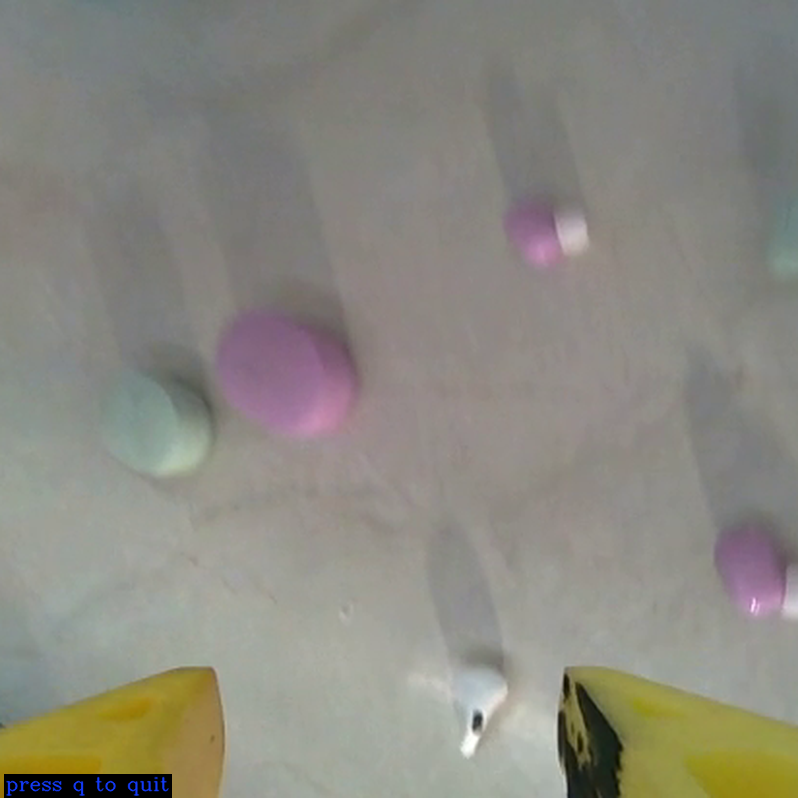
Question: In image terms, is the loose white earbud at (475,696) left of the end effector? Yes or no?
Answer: no

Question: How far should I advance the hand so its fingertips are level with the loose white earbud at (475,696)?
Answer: ~4.5 inches

